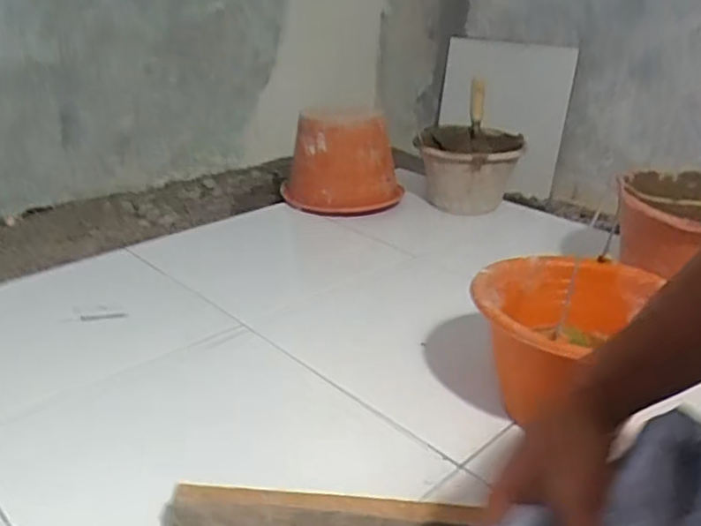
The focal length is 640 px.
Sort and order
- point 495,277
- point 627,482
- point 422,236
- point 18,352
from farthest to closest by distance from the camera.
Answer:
point 422,236 > point 18,352 > point 495,277 > point 627,482

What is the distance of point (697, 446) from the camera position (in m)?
0.410

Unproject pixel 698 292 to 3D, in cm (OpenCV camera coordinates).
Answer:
(23.3, 2.0, 42.9)

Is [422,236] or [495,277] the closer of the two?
[495,277]

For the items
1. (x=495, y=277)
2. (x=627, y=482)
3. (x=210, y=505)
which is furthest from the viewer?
(x=495, y=277)

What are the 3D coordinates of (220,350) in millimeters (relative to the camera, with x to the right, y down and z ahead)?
(-201, 136, 992)

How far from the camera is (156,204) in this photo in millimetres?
1678

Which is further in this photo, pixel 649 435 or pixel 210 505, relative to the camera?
pixel 210 505

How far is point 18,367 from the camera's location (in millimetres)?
967

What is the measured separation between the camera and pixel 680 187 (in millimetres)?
1131

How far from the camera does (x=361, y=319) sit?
1.220 m

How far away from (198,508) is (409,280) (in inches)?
28.91

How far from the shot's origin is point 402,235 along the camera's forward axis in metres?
1.328

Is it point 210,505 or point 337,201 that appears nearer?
point 210,505

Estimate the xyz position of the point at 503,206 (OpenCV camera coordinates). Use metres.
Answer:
(0.359, -0.134, 1.508)

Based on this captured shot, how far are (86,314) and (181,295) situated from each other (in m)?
0.153

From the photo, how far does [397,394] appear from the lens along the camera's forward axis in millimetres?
1244

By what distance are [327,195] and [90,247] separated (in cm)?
55.4

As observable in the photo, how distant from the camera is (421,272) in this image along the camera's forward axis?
1.287 metres

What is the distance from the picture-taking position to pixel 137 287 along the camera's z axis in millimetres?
1111

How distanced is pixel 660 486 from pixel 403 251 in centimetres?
90.8

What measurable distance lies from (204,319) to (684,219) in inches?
28.78

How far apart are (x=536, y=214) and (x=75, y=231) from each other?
3.592 ft
